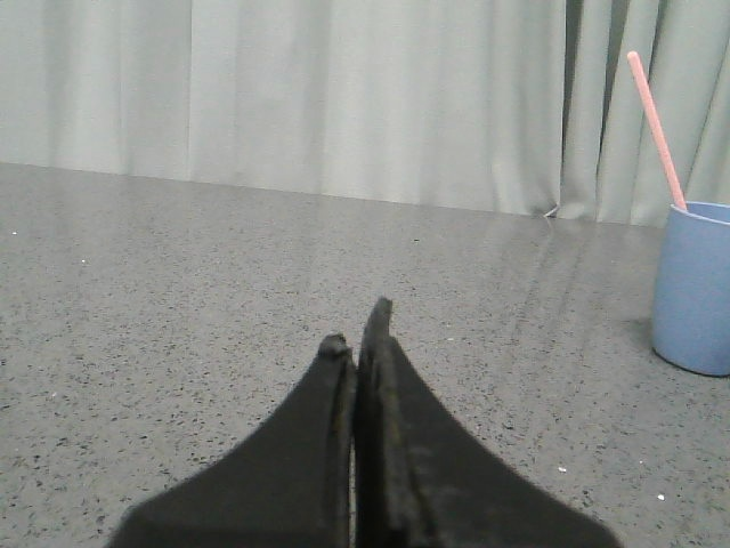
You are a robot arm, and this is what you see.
line length the spot at (532,381) to the cup @ (692,287) ... 12 centimetres.
the spot at (593,424) camera depth ... 31 centimetres.
the cup @ (692,287) range from camera ... 36 centimetres.
distance between the spot at (76,119) and the spot at (477,403) ... 69 centimetres.
